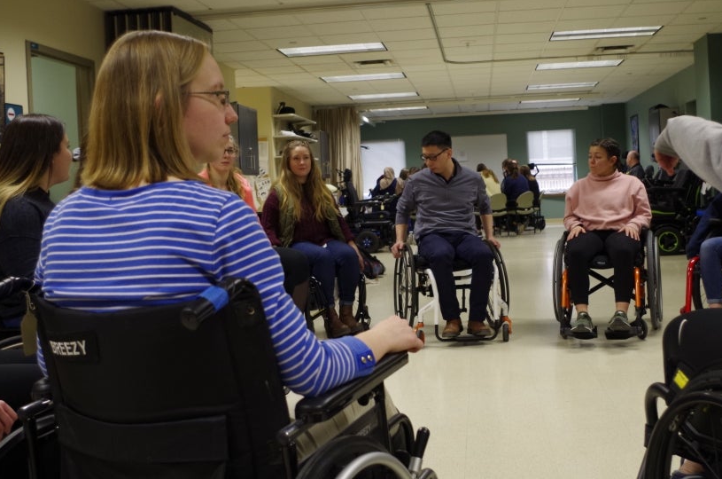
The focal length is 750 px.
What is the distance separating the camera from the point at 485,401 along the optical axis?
3.04 meters

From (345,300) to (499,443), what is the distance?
2004 mm

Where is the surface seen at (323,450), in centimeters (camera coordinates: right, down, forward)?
(-5, 27, 99)

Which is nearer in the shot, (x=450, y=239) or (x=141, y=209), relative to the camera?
(x=141, y=209)

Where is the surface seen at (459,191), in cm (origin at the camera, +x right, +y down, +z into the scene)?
(58, -29, 439)

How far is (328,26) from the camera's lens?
7742 mm

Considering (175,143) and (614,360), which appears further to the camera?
(614,360)

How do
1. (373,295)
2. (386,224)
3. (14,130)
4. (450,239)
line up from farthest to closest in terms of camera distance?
(386,224), (373,295), (450,239), (14,130)

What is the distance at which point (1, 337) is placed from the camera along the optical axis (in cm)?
218

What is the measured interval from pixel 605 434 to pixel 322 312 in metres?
2.09

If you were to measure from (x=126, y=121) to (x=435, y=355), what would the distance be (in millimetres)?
3029

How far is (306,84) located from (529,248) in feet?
15.1

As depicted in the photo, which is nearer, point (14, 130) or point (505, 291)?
point (14, 130)

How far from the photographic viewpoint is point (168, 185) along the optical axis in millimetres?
1036

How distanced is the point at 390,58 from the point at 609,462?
323 inches

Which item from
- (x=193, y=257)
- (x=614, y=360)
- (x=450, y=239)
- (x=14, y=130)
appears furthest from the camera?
(x=450, y=239)

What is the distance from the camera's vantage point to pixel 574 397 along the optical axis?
3006mm

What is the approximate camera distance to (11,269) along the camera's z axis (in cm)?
209

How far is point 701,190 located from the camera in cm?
701

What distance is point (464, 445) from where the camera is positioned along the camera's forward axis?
2.54 meters

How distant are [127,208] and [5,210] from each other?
1222 millimetres

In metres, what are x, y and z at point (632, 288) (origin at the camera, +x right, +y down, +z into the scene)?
(1.50, 0.27, 4.04)

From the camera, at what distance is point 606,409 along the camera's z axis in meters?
2.83
